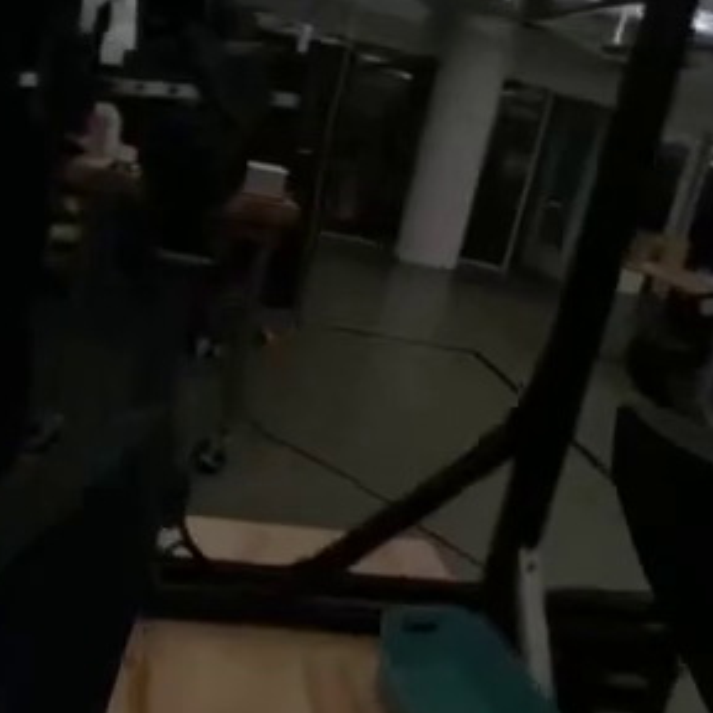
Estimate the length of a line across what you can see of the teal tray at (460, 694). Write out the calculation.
Actual size: about 11.9 cm
Edge pixels: (381, 674), (526, 674)
Apparent size = 526 - 381 = 145 px
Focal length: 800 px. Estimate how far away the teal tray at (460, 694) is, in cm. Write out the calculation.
Depth = focal length * actual size / apparent size = 800 * 11.9 / 145 = 65.7 cm
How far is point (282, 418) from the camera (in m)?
3.31
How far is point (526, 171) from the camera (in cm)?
572.2
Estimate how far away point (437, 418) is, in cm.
372.0
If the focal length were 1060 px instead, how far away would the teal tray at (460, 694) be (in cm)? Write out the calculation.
Depth = focal length * actual size / apparent size = 1060 * 11.9 / 145 = 87.0 cm
